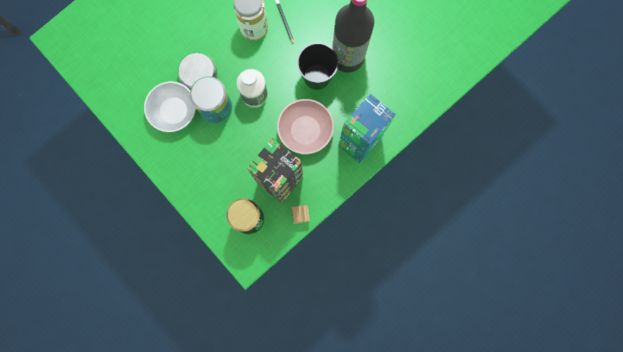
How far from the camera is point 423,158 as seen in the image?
1882 mm

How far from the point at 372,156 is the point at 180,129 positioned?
0.426 metres

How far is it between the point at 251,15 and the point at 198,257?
0.941m

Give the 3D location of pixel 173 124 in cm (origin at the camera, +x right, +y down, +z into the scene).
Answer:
(-30.8, -11.5, 123.7)

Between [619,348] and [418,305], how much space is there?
0.642m

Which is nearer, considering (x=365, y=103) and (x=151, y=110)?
(x=365, y=103)

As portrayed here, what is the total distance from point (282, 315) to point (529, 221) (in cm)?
86.2

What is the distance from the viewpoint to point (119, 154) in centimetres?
187.9

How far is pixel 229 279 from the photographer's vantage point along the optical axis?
1.818 m

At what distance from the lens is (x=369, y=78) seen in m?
1.261

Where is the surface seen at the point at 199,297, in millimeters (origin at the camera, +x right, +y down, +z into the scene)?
(-367, 397, 1809)

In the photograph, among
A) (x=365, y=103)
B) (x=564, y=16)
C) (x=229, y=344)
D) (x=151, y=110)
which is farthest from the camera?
(x=564, y=16)

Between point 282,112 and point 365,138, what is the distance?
24.7 centimetres

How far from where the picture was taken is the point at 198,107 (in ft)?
3.734

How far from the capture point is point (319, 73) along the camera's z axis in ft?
4.127

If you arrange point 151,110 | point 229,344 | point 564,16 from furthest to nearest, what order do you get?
point 564,16, point 229,344, point 151,110

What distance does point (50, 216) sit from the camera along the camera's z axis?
184.6 cm

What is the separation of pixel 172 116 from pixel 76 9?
13.62 inches

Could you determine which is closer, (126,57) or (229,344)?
(126,57)

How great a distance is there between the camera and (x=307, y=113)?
1240 mm

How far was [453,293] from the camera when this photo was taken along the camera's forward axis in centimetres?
181.5

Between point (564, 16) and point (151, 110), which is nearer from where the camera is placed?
point (151, 110)

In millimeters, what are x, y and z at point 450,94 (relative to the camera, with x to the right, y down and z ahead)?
(309, -181, 1256)
